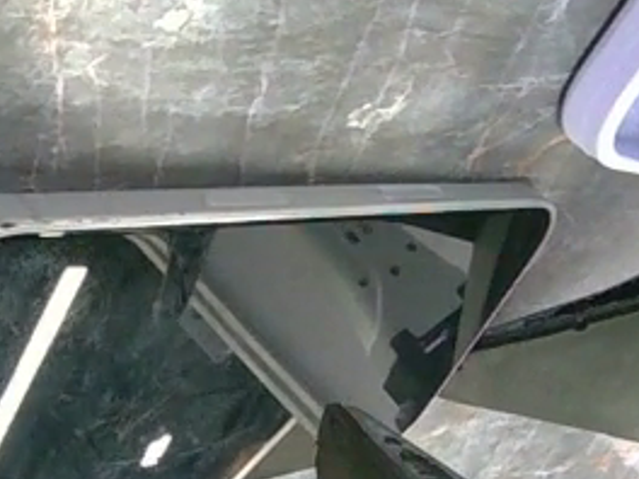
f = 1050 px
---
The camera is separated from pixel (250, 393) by 0.20 metres.
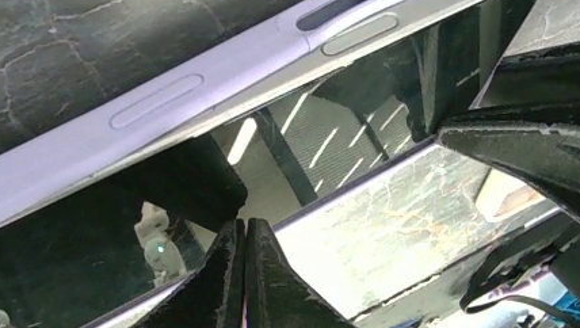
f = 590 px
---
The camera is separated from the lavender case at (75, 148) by 0.10 metres.
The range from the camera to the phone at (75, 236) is 0.12 metres.
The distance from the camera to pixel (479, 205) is 0.30 metres.
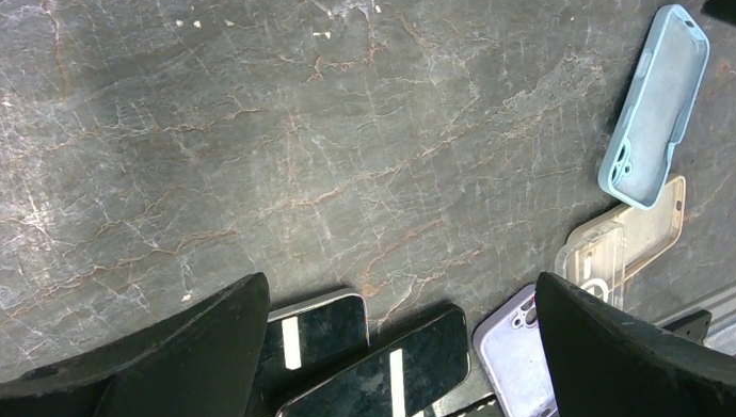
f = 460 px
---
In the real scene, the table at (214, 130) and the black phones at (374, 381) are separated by 0.18 metres, point to point.
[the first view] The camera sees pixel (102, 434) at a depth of 0.17 metres.
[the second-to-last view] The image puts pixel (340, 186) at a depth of 0.17 metres.
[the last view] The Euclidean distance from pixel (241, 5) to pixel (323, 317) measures 0.17 metres.
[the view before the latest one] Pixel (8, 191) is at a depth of 0.10 metres.
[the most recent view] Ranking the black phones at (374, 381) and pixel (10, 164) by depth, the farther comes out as the black phones at (374, 381).
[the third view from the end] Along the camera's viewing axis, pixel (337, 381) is 0.21 metres out.
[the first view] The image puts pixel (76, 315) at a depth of 0.15 metres.
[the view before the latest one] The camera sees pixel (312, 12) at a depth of 0.11 metres.
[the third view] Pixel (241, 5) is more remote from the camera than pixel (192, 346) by 0.12 metres.
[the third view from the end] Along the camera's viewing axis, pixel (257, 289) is 0.18 metres out.
